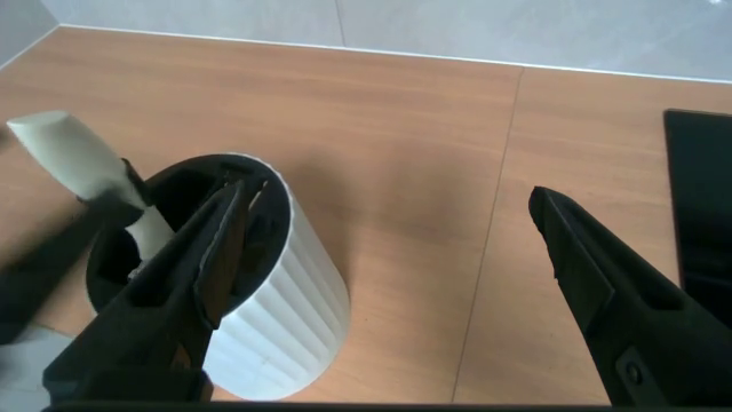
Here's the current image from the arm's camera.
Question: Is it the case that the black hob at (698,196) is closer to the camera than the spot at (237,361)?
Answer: No

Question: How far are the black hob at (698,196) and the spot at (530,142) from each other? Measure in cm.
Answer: 19.1

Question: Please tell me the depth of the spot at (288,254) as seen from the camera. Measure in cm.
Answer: 27.2

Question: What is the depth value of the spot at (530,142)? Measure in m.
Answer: 0.511

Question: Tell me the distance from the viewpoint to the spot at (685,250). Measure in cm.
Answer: 39.2

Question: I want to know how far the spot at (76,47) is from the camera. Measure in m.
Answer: 0.923

